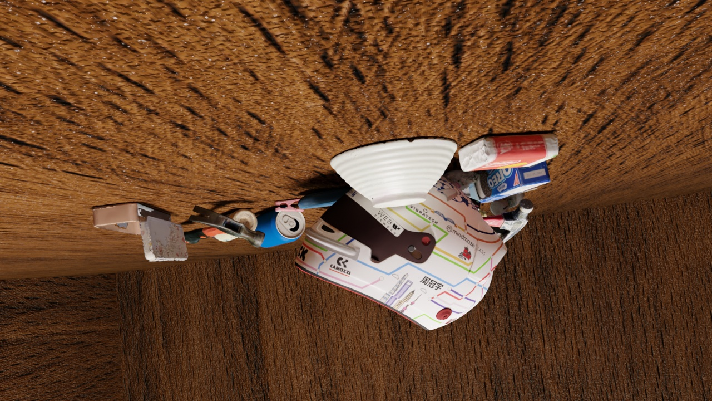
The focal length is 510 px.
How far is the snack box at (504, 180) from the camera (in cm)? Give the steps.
Edges: (467, 189), (549, 174)
Actual size ≈ 14.9 cm
Size in the image = sqrt((549 - 467)^2 + (189 - 174)^2) = 83 px
Distance = focal length * actual size / size in the image = 510 * 14.9 / 83 = 91.6 cm
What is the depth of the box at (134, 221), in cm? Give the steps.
Edges: (100, 206), (185, 260)
Actual size ≈ 18.1 cm
Size in the image = sqrt((185 - 100)^2 + (260 - 206)^2) = 101 px
Distance = focal length * actual size / size in the image = 510 * 18.1 / 101 = 91.4 cm
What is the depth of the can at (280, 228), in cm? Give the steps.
Edges: (256, 229), (305, 228)
Actual size ≈ 11.0 cm
Size in the image = sqrt((305 - 256)^2 + (229 - 228)^2) = 49 px
Distance = focal length * actual size / size in the image = 510 * 11.0 / 49 = 114.5 cm
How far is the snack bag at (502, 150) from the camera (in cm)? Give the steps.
Edges: (458, 155), (558, 147)
Actual size ≈ 13.9 cm
Size in the image = sqrt((558 - 458)^2 + (155 - 147)^2) = 100 px
Distance = focal length * actual size / size in the image = 510 * 13.9 / 100 = 70.9 cm
